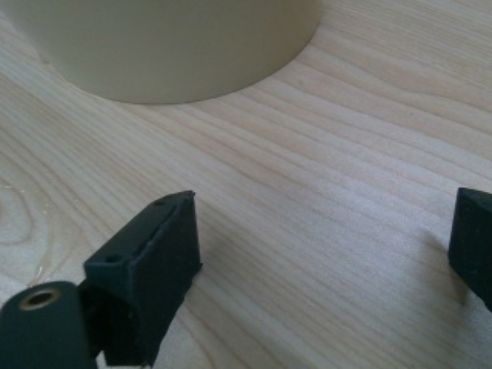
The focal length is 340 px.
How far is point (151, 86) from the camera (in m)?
0.122
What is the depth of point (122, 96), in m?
0.128
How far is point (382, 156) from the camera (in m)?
0.120
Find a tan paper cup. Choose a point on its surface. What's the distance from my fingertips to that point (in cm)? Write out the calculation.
Where the fingertips would meet: pixel (322, 203), depth ~ 11.2 cm
Tan paper cup: pixel (143, 51), depth ~ 10.7 cm
Ahead = object depth - fingertip depth = 10.7 - 11.2 = -0.5 cm
Right of the fingertips ~ -5.8 cm
Down from the fingertips ~ -4.9 cm
Distance = sqrt(ahead**2 + right**2 + down**2) = sqrt((-0.5)**2 + (-5.8)**2 + (-4.9)**2) = 7.6 cm
